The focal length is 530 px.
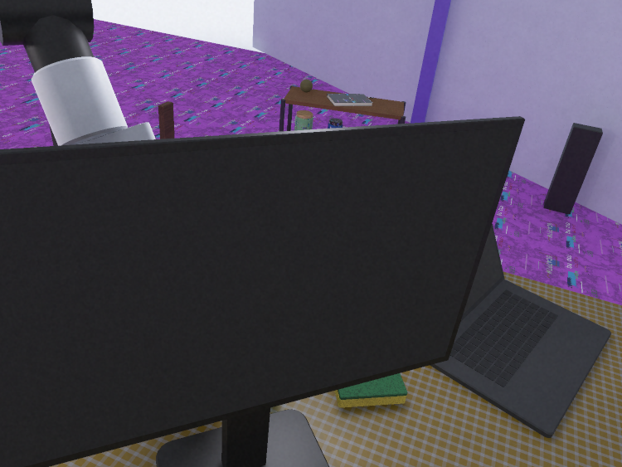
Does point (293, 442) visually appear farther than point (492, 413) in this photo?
No

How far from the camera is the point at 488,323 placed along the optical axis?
102.0 centimetres

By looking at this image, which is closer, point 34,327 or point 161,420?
point 34,327

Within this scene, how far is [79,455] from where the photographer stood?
0.566m

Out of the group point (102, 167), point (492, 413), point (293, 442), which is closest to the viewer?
point (102, 167)

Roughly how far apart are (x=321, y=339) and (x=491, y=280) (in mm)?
612

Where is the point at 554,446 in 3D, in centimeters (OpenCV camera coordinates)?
(36.9, 32.3, 80.8)

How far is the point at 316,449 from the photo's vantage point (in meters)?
0.754

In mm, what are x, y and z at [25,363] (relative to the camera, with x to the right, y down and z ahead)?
(-257, 117, 478)

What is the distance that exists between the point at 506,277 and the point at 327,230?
775 millimetres

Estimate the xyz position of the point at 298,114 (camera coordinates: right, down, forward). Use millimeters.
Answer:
(-55, -542, 2402)

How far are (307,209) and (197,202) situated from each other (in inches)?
4.21

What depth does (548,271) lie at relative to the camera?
256.9 centimetres

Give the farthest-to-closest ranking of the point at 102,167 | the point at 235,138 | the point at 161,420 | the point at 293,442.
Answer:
1. the point at 293,442
2. the point at 161,420
3. the point at 235,138
4. the point at 102,167

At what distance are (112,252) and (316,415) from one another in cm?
48.1

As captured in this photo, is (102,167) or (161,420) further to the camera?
(161,420)

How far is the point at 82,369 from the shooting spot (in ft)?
1.661

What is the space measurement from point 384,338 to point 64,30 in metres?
0.495

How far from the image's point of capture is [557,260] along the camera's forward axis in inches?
104.72

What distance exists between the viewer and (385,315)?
25.18 inches

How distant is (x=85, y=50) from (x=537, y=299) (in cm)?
95.3

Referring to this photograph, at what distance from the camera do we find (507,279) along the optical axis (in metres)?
1.173

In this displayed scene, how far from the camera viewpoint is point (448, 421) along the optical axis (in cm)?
82.9
